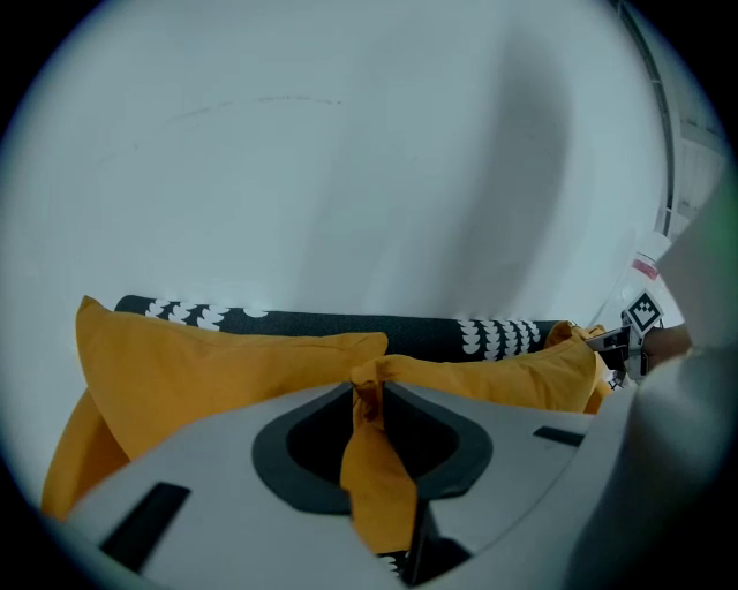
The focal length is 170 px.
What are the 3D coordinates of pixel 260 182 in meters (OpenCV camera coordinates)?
(-0.134, -0.142, 0.176)

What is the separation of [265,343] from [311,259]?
129 millimetres

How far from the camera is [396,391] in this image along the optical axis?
91 millimetres

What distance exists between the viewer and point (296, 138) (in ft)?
0.512

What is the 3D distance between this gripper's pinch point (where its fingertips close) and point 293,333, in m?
0.186

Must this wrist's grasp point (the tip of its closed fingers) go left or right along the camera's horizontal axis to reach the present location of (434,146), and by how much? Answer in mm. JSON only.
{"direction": "right", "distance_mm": 79}

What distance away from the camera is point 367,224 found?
0.225m

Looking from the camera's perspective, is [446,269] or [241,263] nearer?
[241,263]

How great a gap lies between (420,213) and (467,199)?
8.1cm

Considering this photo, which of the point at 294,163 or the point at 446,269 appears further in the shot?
the point at 446,269

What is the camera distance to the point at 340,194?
200mm

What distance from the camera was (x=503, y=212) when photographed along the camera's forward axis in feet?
0.771

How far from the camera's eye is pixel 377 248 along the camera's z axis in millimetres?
245

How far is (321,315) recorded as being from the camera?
0.928 feet

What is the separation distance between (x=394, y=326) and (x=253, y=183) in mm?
300

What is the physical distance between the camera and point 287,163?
0.557 feet

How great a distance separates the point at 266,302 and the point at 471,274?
36.1 centimetres

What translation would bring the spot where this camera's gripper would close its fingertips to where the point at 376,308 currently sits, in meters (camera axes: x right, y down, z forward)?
(0.008, -0.031, 0.191)

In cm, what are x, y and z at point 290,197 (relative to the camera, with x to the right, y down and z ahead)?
(-9.7, -12.4, 19.3)

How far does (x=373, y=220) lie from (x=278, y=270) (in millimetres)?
154

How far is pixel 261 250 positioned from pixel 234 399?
0.190 meters

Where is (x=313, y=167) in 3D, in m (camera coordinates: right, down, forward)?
(-0.065, -0.155, 0.178)

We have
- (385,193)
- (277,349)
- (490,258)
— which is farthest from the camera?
(490,258)

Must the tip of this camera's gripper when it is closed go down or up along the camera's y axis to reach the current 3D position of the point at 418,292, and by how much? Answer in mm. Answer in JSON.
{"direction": "up", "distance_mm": 59}

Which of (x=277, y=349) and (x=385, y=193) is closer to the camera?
(x=277, y=349)

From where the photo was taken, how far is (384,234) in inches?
9.29

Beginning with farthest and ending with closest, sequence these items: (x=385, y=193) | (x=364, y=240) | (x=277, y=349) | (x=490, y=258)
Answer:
(x=490, y=258) → (x=364, y=240) → (x=385, y=193) → (x=277, y=349)
